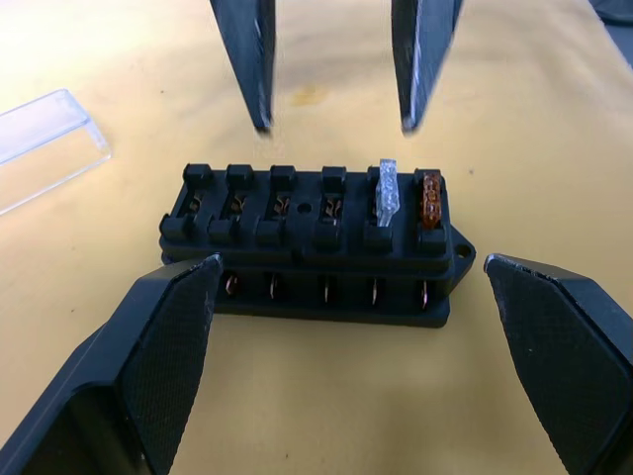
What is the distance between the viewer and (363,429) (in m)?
0.11

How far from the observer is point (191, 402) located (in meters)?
0.08

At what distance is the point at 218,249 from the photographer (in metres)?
0.12

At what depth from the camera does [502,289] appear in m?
0.09

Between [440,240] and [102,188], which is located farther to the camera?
[102,188]

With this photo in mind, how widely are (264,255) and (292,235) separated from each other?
0.01 meters

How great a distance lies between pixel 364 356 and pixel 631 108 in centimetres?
17.2

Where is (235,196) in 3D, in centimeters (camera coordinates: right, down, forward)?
(-2.7, -1.4, 13.2)

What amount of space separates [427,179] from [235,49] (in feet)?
0.22

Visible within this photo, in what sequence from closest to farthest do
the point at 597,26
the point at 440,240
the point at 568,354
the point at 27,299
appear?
1. the point at 568,354
2. the point at 440,240
3. the point at 27,299
4. the point at 597,26

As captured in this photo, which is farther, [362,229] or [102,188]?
[102,188]

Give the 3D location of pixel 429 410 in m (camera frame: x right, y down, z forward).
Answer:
(0.032, 0.049, 0.109)

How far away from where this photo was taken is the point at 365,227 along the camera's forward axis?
114 mm

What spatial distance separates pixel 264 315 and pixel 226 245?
2.8 centimetres

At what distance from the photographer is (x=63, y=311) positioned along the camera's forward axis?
0.454 ft

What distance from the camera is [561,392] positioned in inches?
2.80

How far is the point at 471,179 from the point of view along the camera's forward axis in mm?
157

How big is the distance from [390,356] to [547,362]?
2.04 inches

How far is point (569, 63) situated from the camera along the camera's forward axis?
0.658ft

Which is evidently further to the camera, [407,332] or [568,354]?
[407,332]

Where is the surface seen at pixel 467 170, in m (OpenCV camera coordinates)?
(0.062, -0.027, 0.160)

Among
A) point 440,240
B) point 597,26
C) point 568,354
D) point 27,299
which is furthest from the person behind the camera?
point 597,26

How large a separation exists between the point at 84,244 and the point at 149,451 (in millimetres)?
118
